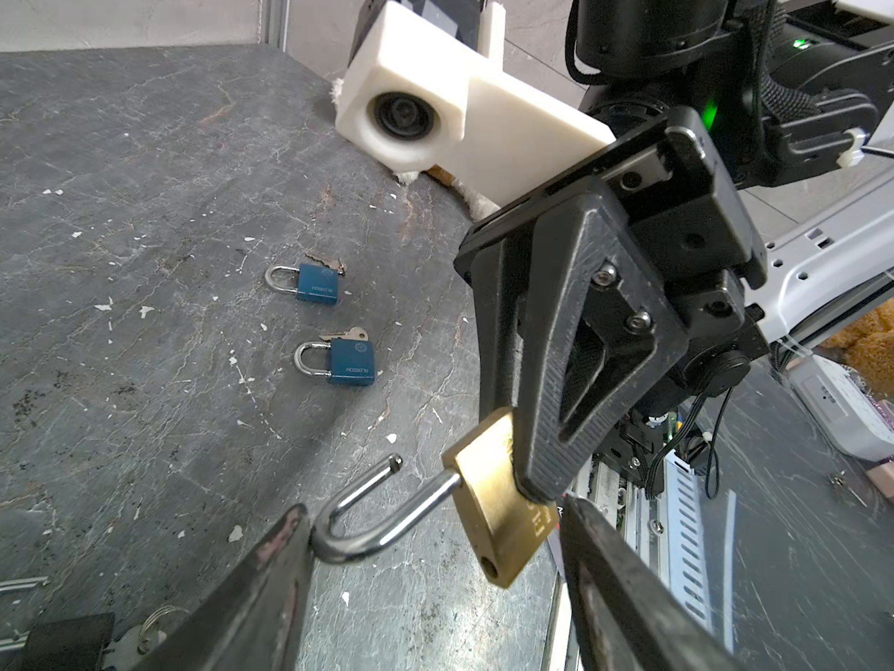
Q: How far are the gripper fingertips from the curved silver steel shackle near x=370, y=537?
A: approx. 0.7 in
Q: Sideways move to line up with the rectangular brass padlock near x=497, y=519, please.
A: right: 0.6 in
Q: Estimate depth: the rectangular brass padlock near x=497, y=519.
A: approx. 3.9 in
